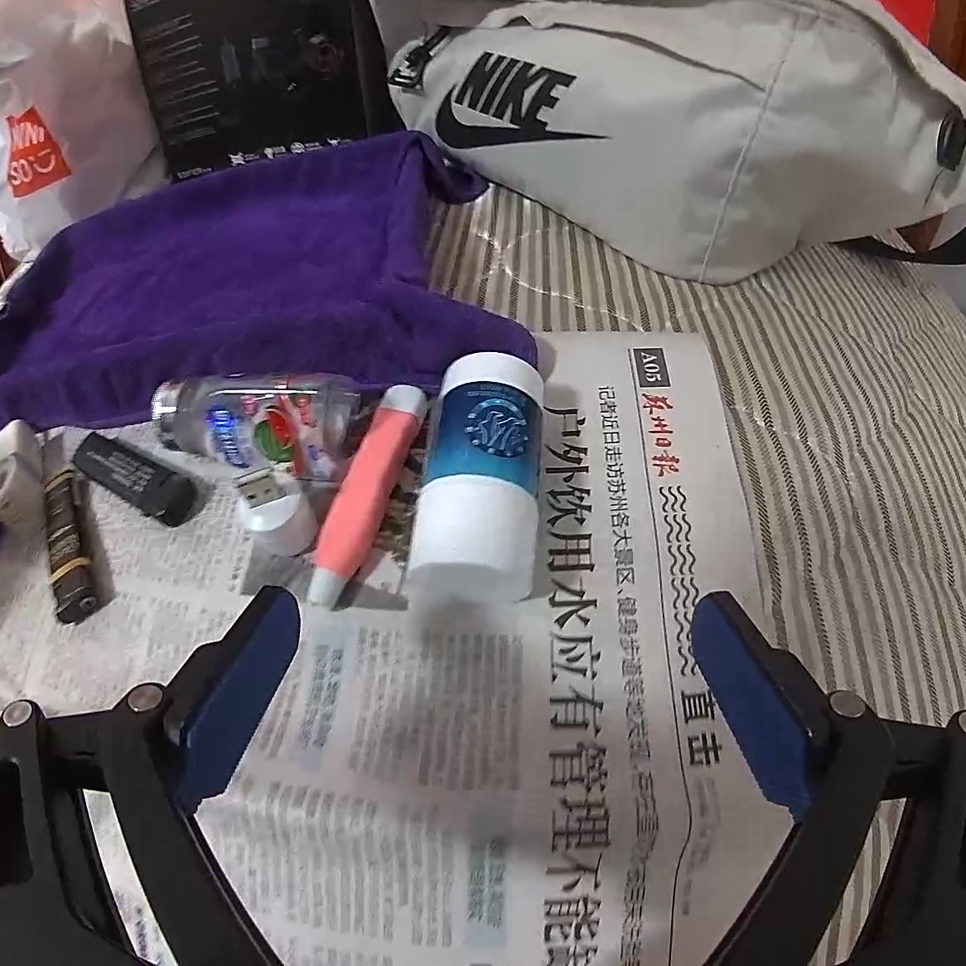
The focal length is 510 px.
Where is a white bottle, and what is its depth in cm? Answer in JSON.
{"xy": [476, 515], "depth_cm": 13.5}
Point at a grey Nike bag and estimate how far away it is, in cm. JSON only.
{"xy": [707, 100], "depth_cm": 17.0}
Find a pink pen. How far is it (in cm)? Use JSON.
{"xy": [357, 511], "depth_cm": 16.1}
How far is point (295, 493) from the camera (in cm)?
15.4
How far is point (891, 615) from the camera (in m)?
0.139
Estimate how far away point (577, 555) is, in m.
0.160
